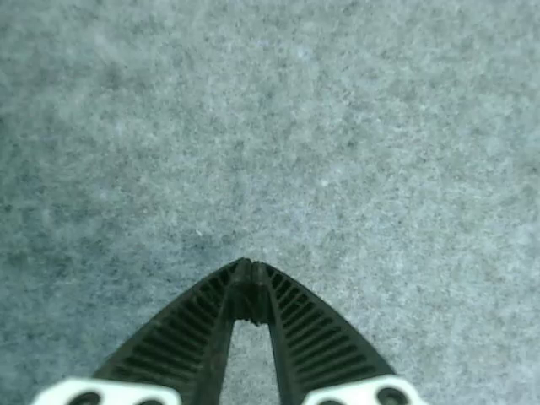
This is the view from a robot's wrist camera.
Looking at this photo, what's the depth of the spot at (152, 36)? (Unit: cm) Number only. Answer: 14.0
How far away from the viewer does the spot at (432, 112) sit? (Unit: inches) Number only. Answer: 5.9
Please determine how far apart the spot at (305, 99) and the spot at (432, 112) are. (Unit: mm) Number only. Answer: 50
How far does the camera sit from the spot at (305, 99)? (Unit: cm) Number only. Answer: 14.4
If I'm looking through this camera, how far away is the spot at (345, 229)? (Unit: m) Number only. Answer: 0.142
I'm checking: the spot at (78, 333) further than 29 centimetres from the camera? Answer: no
